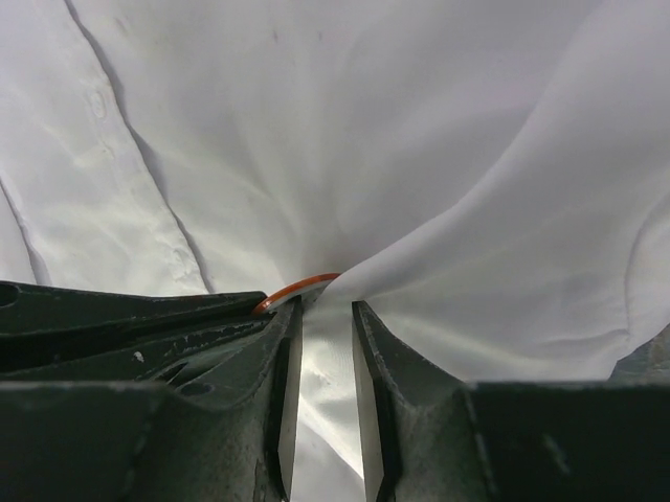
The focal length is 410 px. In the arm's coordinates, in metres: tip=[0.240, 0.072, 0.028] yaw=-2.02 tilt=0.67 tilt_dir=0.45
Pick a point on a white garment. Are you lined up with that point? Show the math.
White garment: at (462, 156)
Going straight down, the gripper lands at: (333, 303)
Offset right in the picture ~ 0.038 m
Offset up in the picture ~ 0.058 m
Picture right, in the arm's axes = (cos(yaw), sin(yaw)) = (cos(-2.02), sin(-2.02)) = (-0.434, -0.901)
Picture up, in the arm's axes = (-sin(yaw), cos(yaw)) = (0.901, -0.434)
Move = offset right * picture right + offset up * picture up = 0.038 * (-0.434, -0.901) + 0.058 * (0.901, -0.434) = (0.036, -0.059) m
New position = tip + move = (0.240, 0.072) + (0.036, -0.059) = (0.276, 0.013) m
Length of the move = sqrt(0.036**2 + (-0.059)**2) = 0.069 m
Lined up (within 0.02 m)? 0.069 >= 0.02, so no
